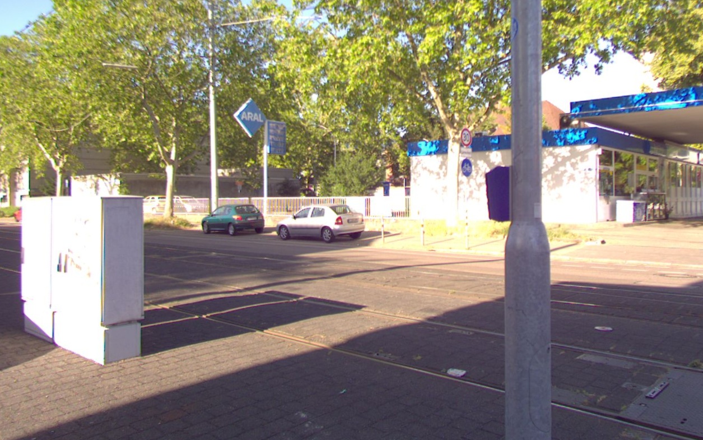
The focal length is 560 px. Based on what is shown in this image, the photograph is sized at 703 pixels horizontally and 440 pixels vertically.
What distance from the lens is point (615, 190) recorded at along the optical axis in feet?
78.1

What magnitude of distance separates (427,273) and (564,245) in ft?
28.5

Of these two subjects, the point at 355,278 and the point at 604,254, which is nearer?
the point at 355,278

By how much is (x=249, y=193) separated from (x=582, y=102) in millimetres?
35111

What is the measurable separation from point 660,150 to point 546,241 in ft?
46.4

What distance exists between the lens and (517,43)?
5.87ft

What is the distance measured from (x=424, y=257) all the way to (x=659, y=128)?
17643 millimetres

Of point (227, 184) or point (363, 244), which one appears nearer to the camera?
point (363, 244)

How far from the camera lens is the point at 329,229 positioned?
21.3m

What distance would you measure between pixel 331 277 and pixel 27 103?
3792 cm

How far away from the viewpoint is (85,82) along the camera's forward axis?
28.1 m

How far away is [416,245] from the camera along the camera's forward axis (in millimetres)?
19132

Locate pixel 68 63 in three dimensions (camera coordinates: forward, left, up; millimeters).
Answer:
(28156, 14053, 7574)

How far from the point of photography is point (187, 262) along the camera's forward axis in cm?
1311

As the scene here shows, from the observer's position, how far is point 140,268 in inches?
196

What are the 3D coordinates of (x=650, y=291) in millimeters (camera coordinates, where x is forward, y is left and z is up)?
(8115, -4427, -1018)

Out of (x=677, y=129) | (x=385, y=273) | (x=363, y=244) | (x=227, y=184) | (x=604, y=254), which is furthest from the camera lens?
(x=227, y=184)

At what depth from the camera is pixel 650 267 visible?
12.9m

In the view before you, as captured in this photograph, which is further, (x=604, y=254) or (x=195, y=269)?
(x=604, y=254)

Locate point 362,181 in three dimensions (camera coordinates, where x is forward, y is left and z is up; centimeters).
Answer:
(3170, -65, 211)

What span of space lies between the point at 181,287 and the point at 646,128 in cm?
2462

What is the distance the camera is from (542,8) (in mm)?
1831

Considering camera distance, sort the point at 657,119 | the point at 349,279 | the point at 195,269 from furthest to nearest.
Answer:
the point at 657,119 → the point at 195,269 → the point at 349,279
